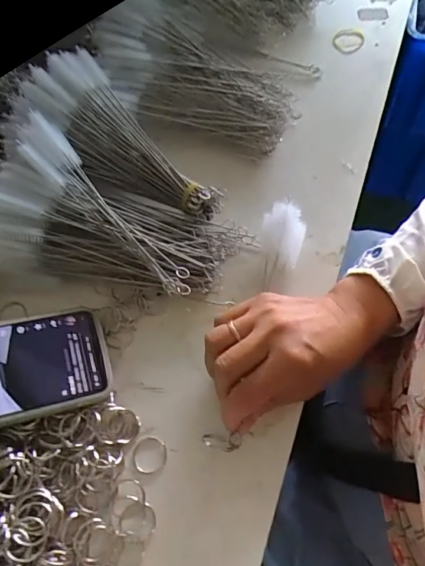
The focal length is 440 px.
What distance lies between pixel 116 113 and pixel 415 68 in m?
0.717

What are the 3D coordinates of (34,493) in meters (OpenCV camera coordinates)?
(-0.117, 0.139, 0.293)

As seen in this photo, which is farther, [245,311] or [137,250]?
[137,250]

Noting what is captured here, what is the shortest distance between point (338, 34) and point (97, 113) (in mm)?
313

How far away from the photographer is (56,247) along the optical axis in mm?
363

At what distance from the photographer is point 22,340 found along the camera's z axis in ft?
1.099

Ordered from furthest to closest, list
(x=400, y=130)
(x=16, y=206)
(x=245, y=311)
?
1. (x=400, y=130)
2. (x=16, y=206)
3. (x=245, y=311)

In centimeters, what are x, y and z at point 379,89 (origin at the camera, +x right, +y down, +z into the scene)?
(18.0, -20.9, 47.8)

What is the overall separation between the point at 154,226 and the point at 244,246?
0.080m

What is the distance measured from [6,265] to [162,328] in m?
0.137

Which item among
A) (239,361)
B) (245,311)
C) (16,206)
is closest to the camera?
(239,361)

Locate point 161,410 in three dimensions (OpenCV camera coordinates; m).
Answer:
(-0.038, 0.096, 0.333)

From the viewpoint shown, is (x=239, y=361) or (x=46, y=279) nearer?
(x=239, y=361)

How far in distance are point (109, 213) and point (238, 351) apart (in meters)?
0.167

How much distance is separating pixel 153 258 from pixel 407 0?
476 millimetres

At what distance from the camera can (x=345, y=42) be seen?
0.524m

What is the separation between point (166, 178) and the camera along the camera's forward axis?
40.0 centimetres

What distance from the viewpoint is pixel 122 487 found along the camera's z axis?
30.8cm

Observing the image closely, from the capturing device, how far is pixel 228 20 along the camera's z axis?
1.596 feet

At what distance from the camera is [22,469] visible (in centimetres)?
30.1

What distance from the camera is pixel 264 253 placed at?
1.252ft

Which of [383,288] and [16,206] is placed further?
[16,206]

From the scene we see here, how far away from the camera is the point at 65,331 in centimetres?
34.5
